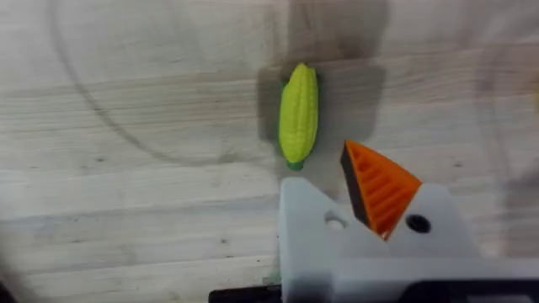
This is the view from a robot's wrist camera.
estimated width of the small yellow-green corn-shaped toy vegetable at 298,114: 3.3 cm
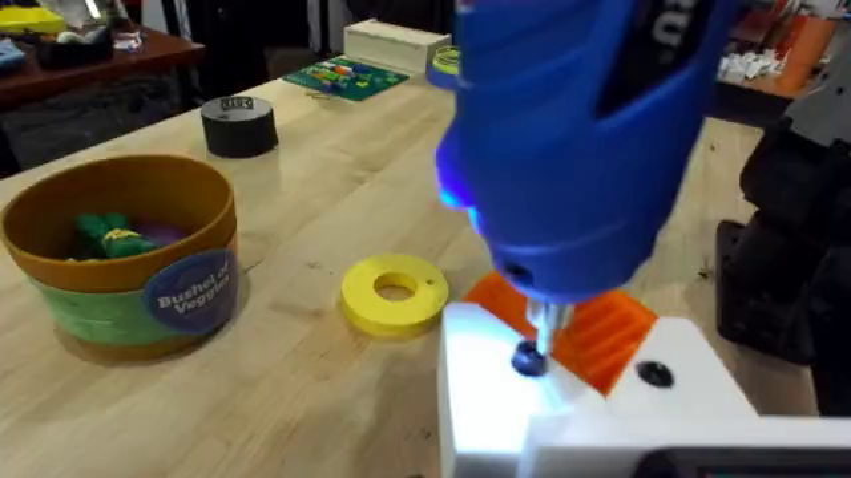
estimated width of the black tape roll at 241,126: 8.0 cm
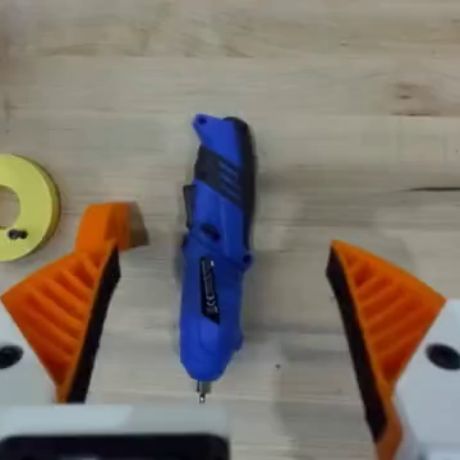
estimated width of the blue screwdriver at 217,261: 5.3 cm
